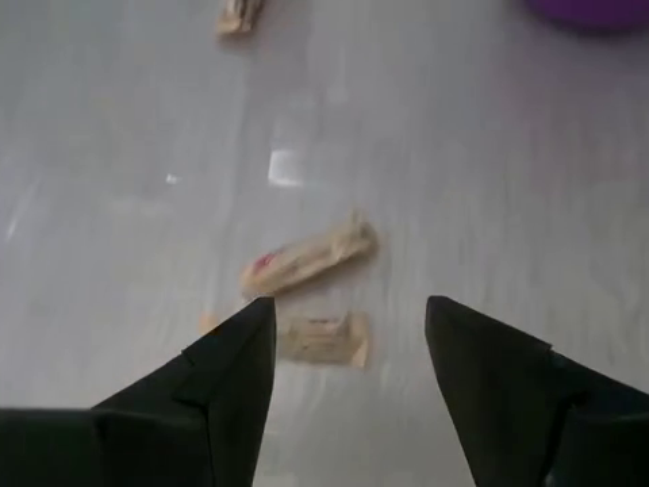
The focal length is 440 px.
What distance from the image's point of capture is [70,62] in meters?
0.291

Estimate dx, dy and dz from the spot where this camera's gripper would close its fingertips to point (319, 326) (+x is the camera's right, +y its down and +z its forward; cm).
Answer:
(-0.9, 2.2, 11.5)

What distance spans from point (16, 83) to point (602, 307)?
38.0cm

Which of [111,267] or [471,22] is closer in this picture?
[111,267]

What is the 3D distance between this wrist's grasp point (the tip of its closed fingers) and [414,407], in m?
0.122

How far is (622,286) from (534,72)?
13.8 cm

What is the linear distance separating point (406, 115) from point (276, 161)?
0.083 m

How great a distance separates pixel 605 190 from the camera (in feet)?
0.809

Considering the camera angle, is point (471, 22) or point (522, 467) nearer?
point (522, 467)

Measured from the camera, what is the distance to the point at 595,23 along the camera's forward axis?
26.9cm

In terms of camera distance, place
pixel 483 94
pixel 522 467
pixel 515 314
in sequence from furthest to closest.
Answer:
pixel 483 94, pixel 515 314, pixel 522 467

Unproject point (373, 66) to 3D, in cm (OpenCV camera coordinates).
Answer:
(3.1, -11.2, 28.0)

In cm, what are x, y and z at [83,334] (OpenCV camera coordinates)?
(-12.8, 4.8, 22.7)

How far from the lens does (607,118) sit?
26.2cm

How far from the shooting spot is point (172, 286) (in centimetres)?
23.5

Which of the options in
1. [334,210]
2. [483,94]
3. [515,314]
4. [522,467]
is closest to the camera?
[522,467]

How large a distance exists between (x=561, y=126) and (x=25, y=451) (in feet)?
0.960

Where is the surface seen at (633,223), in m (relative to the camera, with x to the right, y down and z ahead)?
(0.166, -0.011, 0.239)

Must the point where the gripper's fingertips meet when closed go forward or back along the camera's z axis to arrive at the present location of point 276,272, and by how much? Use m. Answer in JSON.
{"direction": "forward", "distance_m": 0.115}

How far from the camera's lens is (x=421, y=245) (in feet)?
0.783

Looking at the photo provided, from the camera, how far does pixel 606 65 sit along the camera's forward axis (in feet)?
0.902

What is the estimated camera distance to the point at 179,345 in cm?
22.4

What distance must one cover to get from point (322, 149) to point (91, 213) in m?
0.141

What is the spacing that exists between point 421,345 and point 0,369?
219mm

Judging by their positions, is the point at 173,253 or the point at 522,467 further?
the point at 173,253

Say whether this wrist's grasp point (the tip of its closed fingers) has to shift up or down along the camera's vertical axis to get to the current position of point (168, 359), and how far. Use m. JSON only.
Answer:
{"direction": "down", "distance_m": 0.039}

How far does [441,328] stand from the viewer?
3.76 inches
